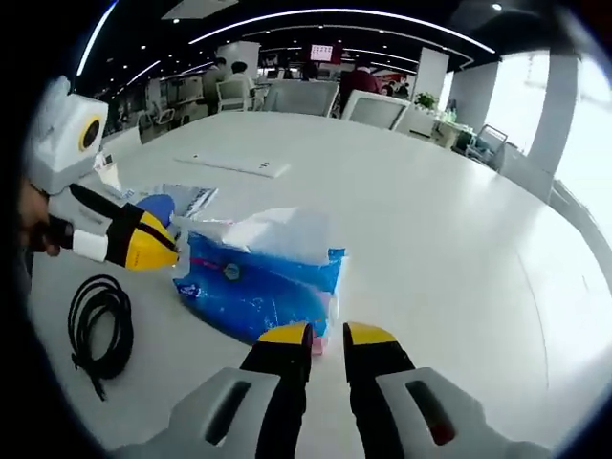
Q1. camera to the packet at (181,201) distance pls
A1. approx. 25.4 centimeters

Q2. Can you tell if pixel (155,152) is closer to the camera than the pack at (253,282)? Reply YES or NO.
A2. NO

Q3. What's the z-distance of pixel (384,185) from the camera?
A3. approx. 34.6 centimeters

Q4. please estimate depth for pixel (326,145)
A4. approx. 47.2 centimeters

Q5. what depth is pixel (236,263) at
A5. approx. 14.0 centimeters

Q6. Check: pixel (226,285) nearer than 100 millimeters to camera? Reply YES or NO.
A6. NO

